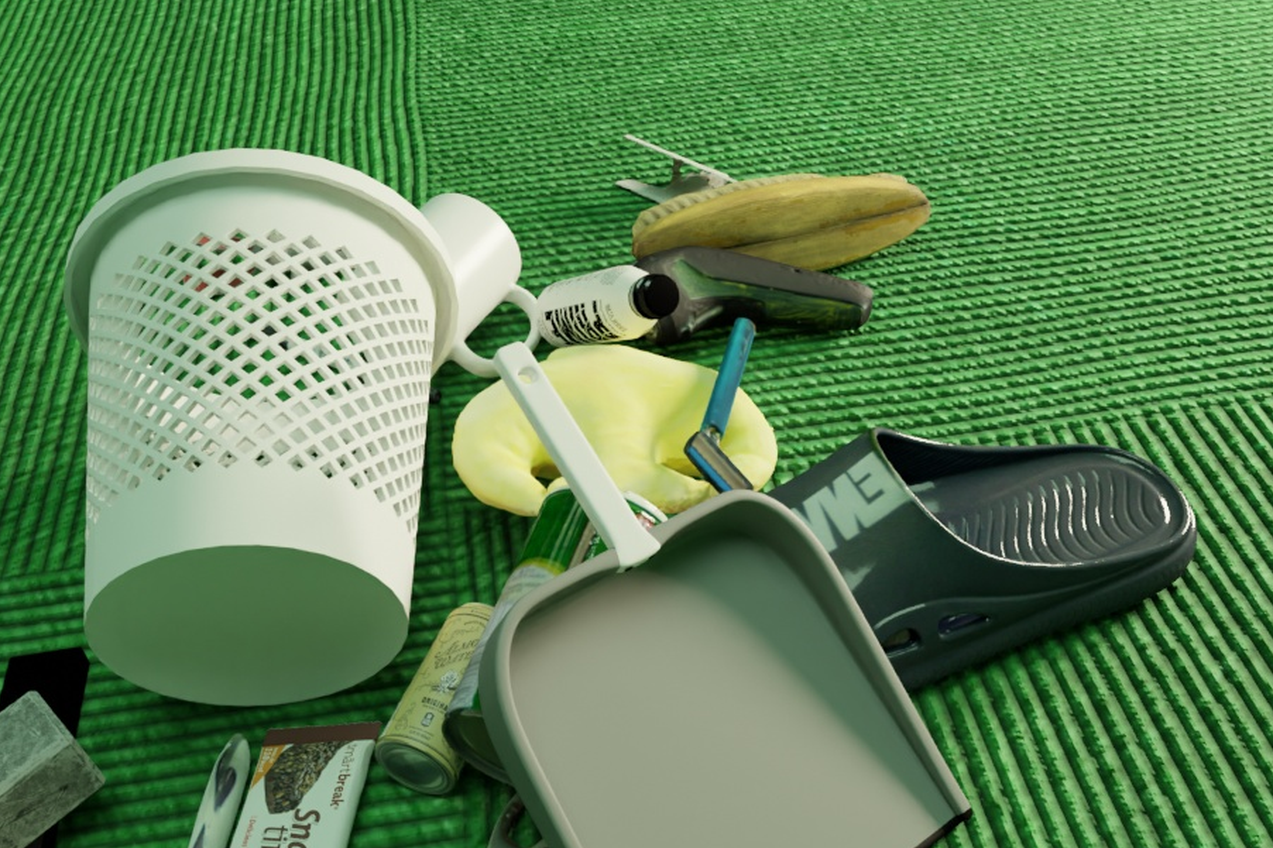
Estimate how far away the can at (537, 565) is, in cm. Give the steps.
Edges: (626, 493), (464, 762)
Real size parallel to the image plane ~ 13.5 cm
Size in the image = sqrt((626 - 464)**2 + (762 - 493)**2) = 314 px
Focal length ~ 1300 px
Distance = focal length * real size / size in the image = 1300 * 13.5 / 314 = 55.9 cm
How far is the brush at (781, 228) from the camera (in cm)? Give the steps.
Edges: (636, 221), (925, 221)
Real size parallel to the image plane ~ 18.3 cm
Size in the image = 925 - 636 = 289 px
Distance = focal length * real size / size in the image = 1300 * 18.3 / 289 = 82.3 cm
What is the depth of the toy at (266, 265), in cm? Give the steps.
Edges: (188, 261), (351, 261)
Real size parallel to the image plane ~ 10.7 cm
Size in the image = 351 - 188 = 163 px
Distance = focal length * real size / size in the image = 1300 * 10.7 / 163 = 85.3 cm
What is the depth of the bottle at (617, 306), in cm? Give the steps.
Edges: (538, 315), (680, 297)
Real size parallel to the image plane ~ 8.1 cm
Size in the image = sqrt((680 - 538)**2 + (315 - 297)**2) = 143 px
Distance = focal length * real size / size in the image = 1300 * 8.1 / 143 = 73.6 cm
